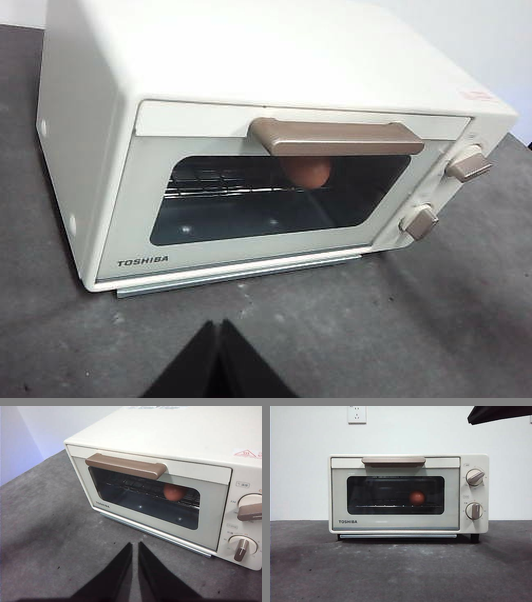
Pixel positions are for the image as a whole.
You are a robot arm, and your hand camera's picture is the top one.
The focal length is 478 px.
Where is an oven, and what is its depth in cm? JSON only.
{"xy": [243, 61], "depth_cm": 31.5}
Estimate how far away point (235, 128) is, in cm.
29.5
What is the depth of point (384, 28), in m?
0.48
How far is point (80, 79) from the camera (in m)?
0.33
